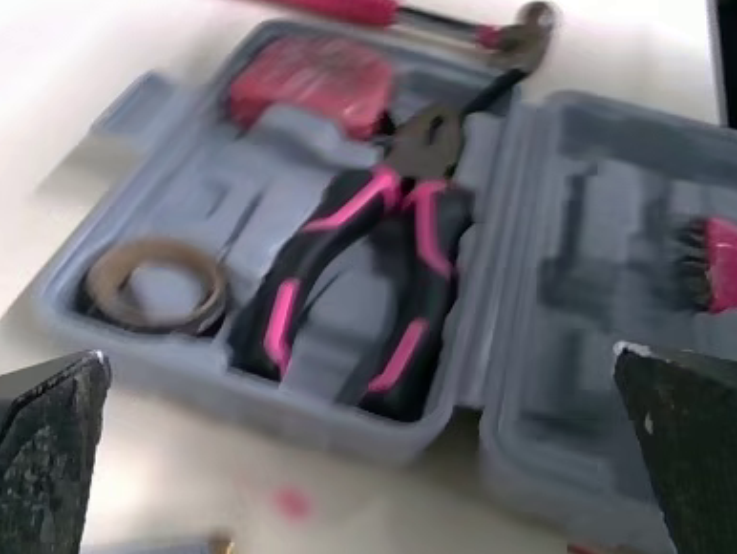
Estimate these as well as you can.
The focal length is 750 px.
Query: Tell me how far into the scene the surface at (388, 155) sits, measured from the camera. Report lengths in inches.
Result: 10.9 in
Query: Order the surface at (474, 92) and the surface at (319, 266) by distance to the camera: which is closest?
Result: the surface at (319, 266)
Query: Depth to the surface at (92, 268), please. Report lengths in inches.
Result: 8.3 in
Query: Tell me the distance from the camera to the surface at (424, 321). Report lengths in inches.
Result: 8.6 in
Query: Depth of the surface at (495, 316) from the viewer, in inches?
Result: 8.8 in
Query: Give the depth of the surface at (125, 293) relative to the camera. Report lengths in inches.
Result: 8.2 in
